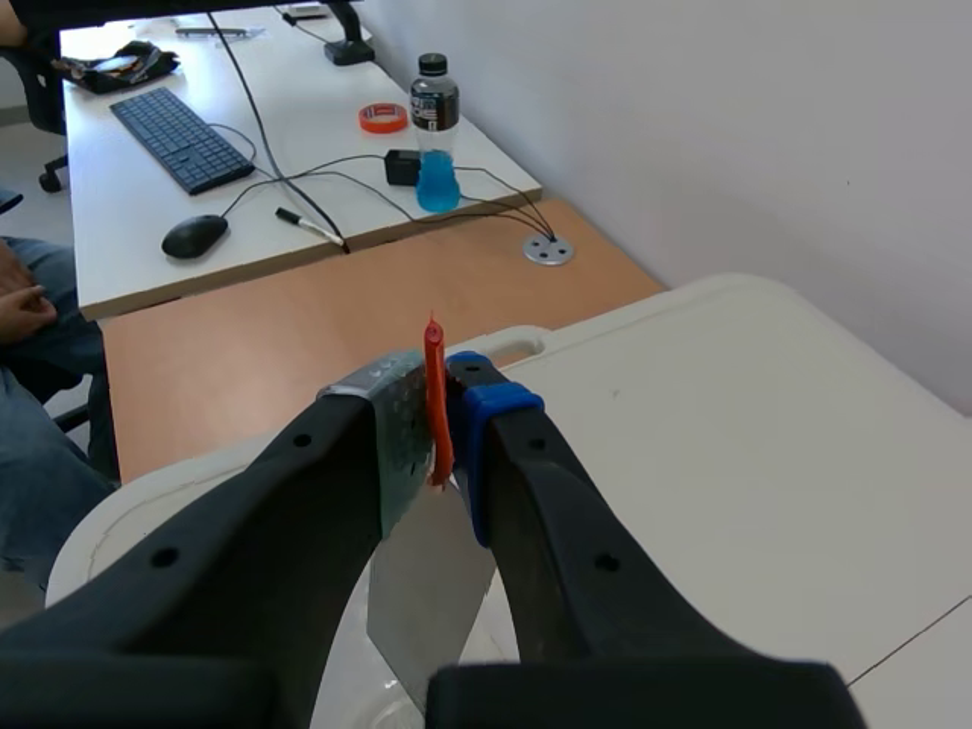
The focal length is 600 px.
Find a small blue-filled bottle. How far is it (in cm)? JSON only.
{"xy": [433, 90], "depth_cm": 78.9}
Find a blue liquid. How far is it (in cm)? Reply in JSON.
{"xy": [436, 190], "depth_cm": 91.3}
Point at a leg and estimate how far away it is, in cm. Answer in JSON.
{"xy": [49, 482], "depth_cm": 90.4}
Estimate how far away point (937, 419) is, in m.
0.398
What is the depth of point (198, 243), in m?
0.818
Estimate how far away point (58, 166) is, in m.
2.131
